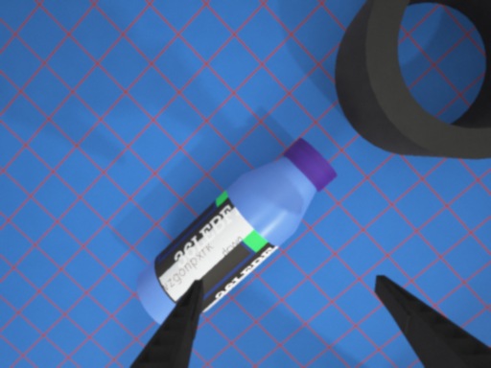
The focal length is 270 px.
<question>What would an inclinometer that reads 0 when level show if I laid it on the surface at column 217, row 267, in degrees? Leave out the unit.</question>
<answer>8</answer>
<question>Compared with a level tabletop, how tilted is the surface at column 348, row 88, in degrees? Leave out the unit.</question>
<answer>90</answer>
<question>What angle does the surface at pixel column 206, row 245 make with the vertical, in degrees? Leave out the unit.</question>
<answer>66</answer>
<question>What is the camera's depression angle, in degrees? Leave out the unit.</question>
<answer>82</answer>
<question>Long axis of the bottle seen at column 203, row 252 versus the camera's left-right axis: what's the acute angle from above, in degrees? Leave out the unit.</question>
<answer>44</answer>
